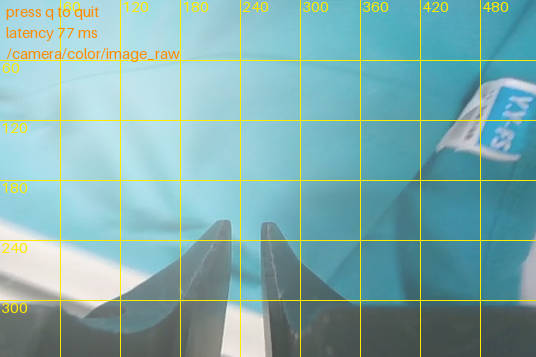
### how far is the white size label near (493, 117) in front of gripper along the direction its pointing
2.4cm

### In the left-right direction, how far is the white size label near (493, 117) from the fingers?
right 8.0cm

